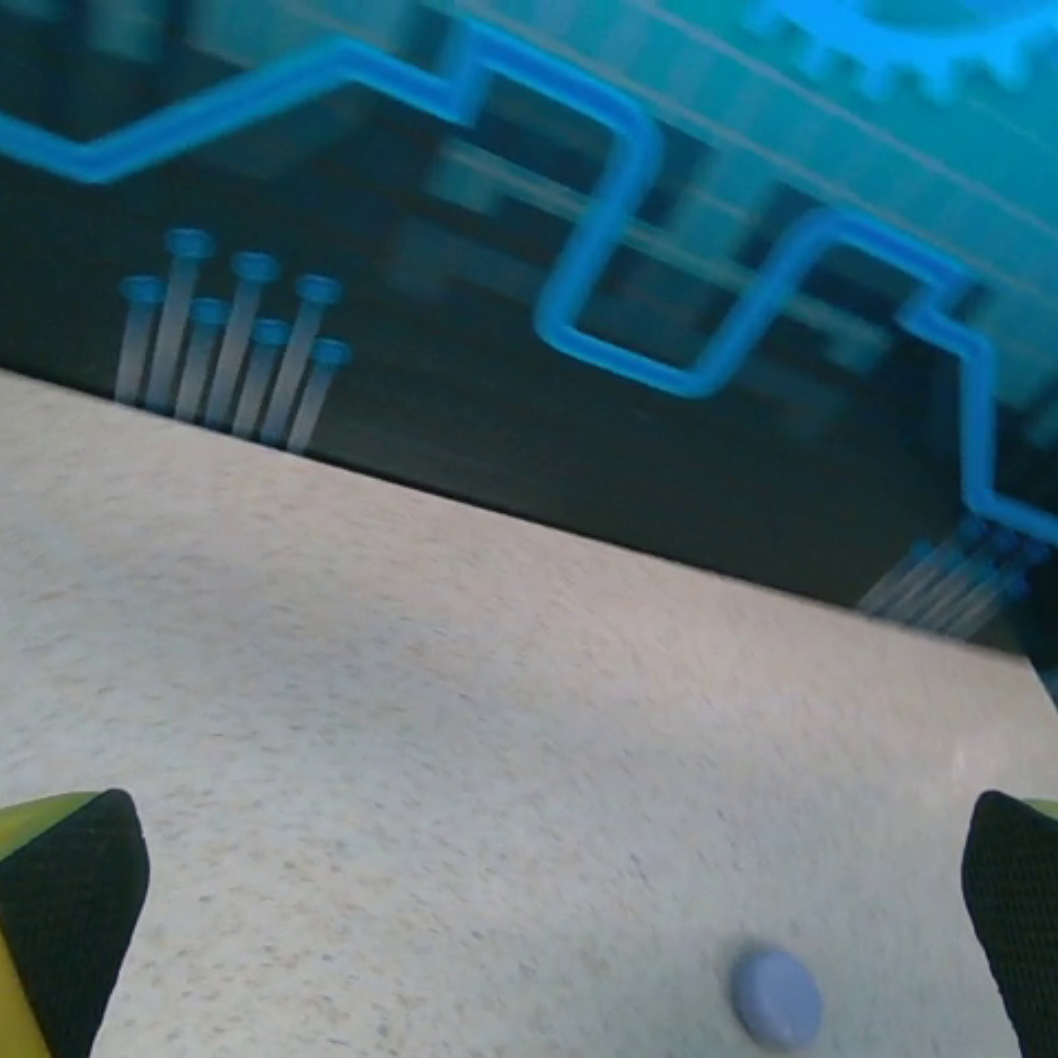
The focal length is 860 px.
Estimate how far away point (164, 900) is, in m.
0.369
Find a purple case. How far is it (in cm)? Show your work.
Location: (779, 995)
Opposite edges: (730, 998), (821, 998)
Span in pixels = 821 - 730 = 91 px
Real span ~ 5.0 cm
Depth = focal length * real span / span in pixels = 860 * 5.0 / 91 = 47.3 cm
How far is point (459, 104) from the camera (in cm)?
44.2
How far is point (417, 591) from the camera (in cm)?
55.2
